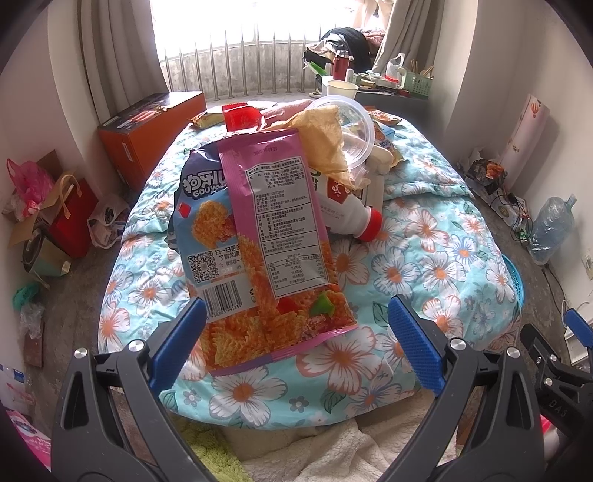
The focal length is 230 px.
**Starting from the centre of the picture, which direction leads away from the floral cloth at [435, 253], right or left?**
left

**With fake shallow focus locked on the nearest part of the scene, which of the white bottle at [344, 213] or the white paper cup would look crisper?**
the white bottle

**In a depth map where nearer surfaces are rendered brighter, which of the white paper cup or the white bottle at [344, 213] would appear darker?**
the white paper cup

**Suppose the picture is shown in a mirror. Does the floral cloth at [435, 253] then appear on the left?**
yes

